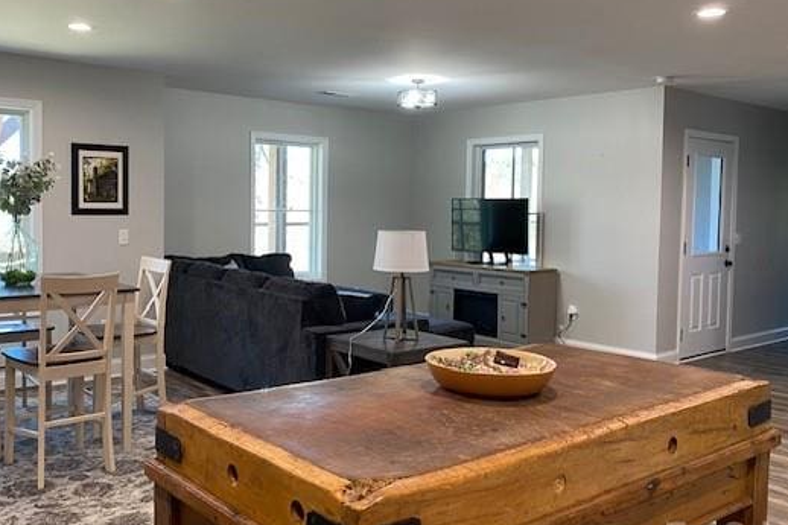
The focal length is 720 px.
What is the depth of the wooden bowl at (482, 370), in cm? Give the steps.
Endpoints: (425, 361), (555, 370)
Actual size: about 29.7 cm
Size in the image = sqrt((555 - 425)^2 + (370 - 361)^2) = 130 px
Distance = focal length * actual size / size in the image = 720 * 29.7 / 130 = 164.5 cm
